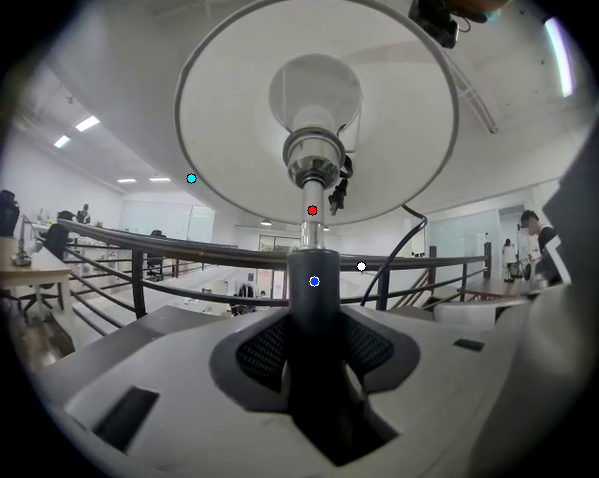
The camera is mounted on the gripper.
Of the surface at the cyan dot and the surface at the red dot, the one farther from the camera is the surface at the cyan dot.
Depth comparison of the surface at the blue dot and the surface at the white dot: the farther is the surface at the white dot.
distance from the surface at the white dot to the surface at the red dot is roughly 0.66m
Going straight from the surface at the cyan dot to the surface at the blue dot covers 3.39m.
